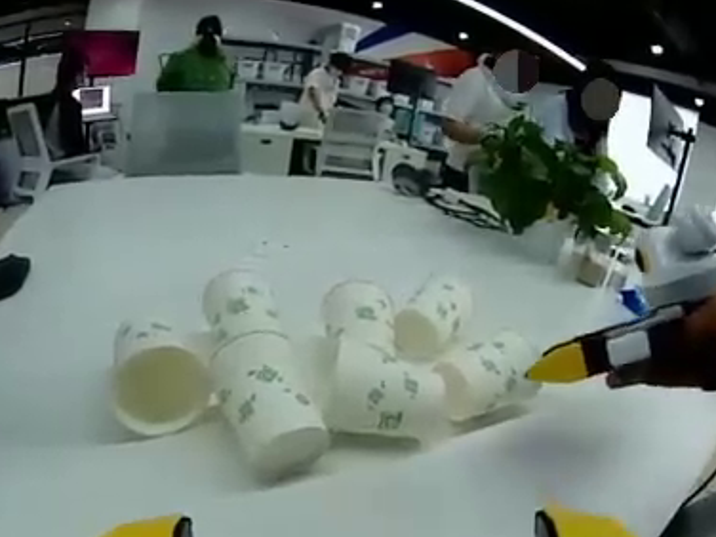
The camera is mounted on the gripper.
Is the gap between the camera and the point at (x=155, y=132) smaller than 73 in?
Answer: yes
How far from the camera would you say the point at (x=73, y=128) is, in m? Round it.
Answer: approx. 1.61 m
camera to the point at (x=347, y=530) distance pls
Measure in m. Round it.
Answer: approx. 0.21 m
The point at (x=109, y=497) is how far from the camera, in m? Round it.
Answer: approx. 0.19 m
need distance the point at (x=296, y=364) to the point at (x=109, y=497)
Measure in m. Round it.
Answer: approx. 0.16 m
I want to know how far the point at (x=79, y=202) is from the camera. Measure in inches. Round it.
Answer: approx. 29 in
